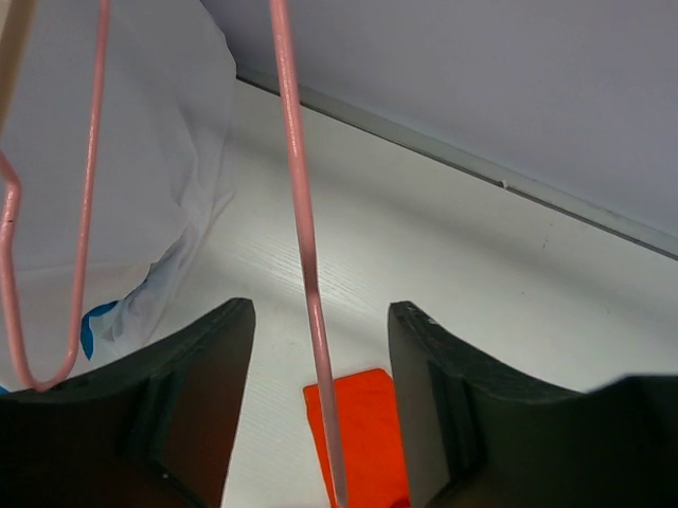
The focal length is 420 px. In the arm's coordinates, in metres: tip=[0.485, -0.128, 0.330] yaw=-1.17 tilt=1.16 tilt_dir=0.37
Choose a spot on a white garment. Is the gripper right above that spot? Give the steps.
White garment: pixel (138, 159)
Going straight down, the gripper lands at: (310, 353)
Gap right in the picture ≈ -0.162 m
Gap up in the picture ≈ 0.164 m
Picture right, in the arm's axes = (cos(yaw), sin(yaw)) = (cos(-1.17), sin(-1.17)) = (0.390, -0.921)
Picture up, in the arm's axes = (-sin(yaw), cos(yaw)) = (0.921, 0.390)
Move = gap right · picture right + gap up · picture up = -0.162 · (0.390, -0.921) + 0.164 · (0.921, 0.390) = (0.088, 0.213) m
New position = tip + move = (0.485, -0.128) + (0.088, 0.213) = (0.573, 0.085) m
Distance to move = √(0.088² + 0.213²) = 0.230 m
Lined up (within 0.02 m)? 0.230 ≥ 0.02, so no
